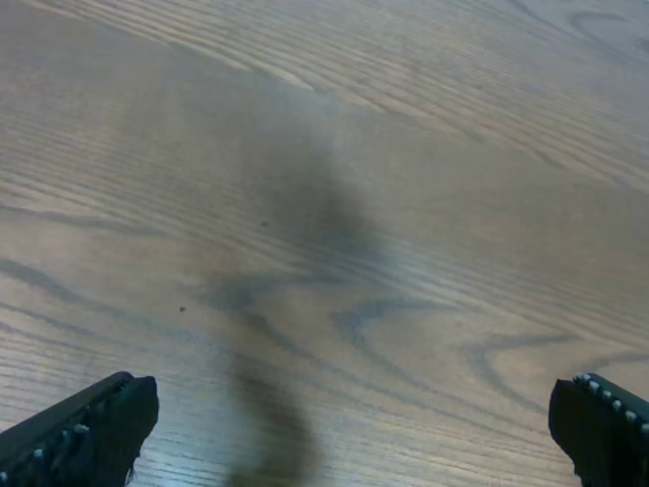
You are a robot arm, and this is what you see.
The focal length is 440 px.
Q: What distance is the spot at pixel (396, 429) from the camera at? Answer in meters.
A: 0.324
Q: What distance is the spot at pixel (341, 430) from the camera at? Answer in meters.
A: 0.318
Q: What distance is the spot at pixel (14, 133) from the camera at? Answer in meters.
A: 0.365
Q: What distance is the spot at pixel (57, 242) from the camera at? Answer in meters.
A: 0.338
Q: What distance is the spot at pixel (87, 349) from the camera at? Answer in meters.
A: 0.314
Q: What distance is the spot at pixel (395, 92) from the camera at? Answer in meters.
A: 0.445
